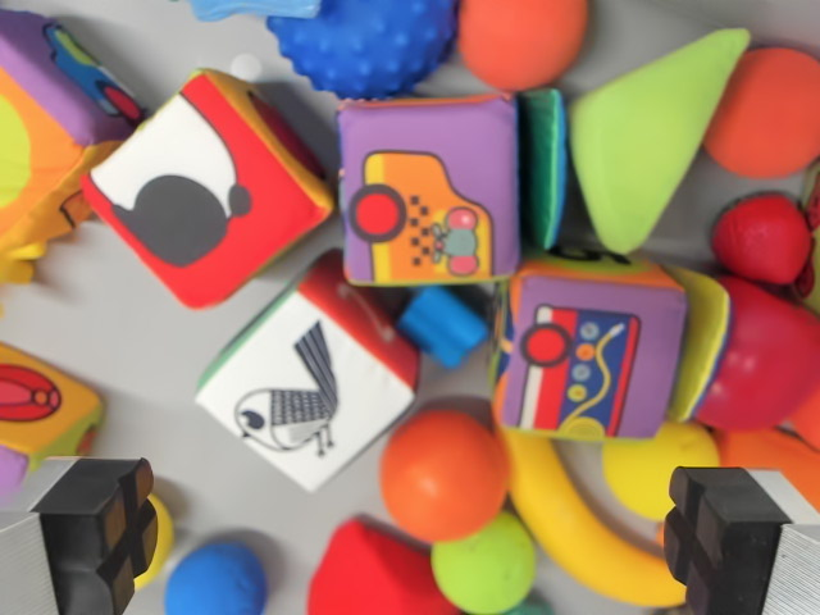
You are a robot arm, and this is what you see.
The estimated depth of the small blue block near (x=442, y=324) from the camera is 34.7 centimetres.
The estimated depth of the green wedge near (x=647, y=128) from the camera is 27.0 centimetres.
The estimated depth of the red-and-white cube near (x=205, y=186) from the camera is 27.9 centimetres.
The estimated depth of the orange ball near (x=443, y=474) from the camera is 34.0 centimetres.
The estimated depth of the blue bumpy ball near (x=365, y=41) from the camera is 26.4 centimetres.
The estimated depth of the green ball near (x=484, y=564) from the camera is 36.7 centimetres.
